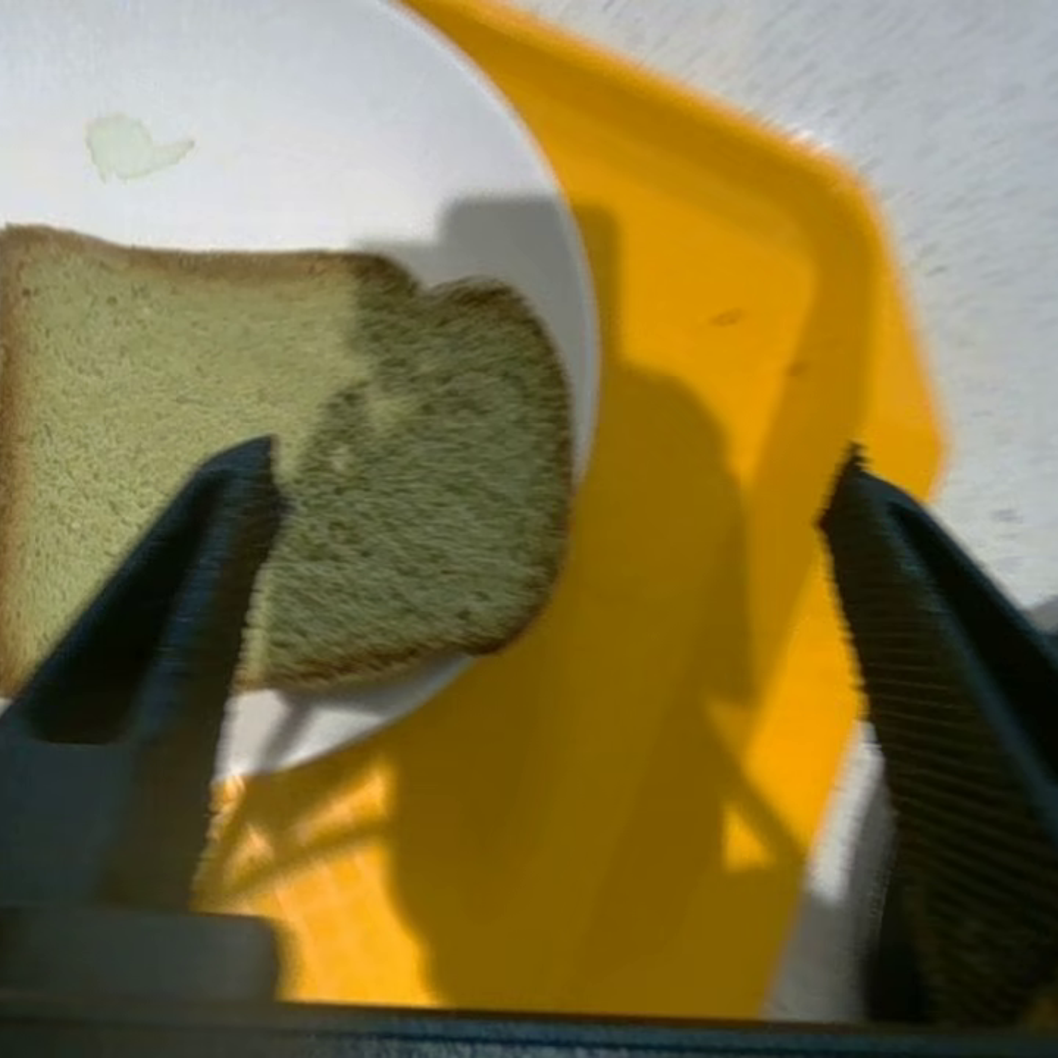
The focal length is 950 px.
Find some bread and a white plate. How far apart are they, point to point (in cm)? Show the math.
Bread: at (174, 350), depth: about 21.2 cm
White plate: at (363, 149), depth: about 23.0 cm
Gap across the image: about 6.6 cm
Depth gap = 23.0 - 21.2 = 1.8 cm
Distance = sqrt(gap across the image^2 + depth gap^2) = sqrt(6.6^2 + 1.8^2) = 6.8 cm
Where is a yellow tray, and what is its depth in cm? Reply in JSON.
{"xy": [534, 857], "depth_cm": 24.8}
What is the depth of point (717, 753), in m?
0.236
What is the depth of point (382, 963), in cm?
24.2
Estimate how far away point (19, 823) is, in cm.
7.0
